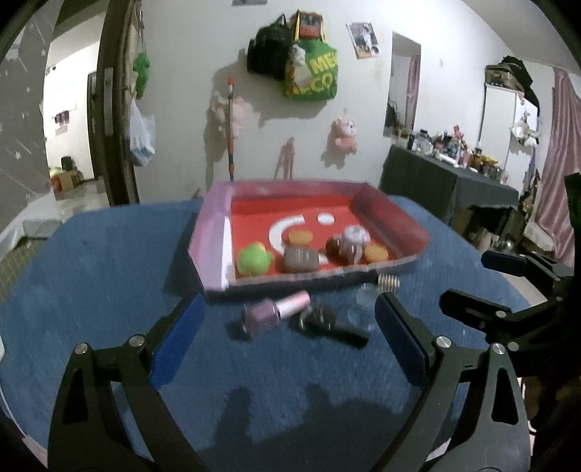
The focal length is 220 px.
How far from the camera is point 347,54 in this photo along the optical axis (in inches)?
43.31

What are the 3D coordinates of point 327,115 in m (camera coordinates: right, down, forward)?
(0.255, -0.764, 1.319)

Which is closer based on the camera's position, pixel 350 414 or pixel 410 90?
pixel 350 414

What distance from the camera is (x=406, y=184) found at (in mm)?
1379

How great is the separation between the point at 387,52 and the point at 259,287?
5.823 feet

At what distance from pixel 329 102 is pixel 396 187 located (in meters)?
0.77

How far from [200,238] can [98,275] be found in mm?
191

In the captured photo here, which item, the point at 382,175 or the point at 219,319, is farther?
the point at 382,175

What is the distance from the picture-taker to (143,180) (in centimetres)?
128.7

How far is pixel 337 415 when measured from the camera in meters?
0.14

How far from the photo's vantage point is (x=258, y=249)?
27.9 centimetres

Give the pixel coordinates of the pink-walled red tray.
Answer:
(212, 232)

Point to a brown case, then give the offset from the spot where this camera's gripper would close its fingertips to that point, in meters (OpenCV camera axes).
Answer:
(300, 259), offset (0.017, 0.002, 0.165)

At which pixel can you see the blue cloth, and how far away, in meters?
(109, 272), 0.256 meters

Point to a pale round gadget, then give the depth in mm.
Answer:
(356, 234), 344 mm

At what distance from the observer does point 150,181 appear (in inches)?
51.30

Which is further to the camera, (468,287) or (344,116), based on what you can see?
(344,116)

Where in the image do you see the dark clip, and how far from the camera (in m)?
(329, 321), 0.212 m

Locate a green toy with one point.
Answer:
[254,259]

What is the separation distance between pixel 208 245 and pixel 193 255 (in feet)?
0.32

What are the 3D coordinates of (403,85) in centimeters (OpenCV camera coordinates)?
(86.6, -110.2, 126.1)

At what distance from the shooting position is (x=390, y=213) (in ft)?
1.25

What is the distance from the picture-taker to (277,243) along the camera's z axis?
1.176 ft
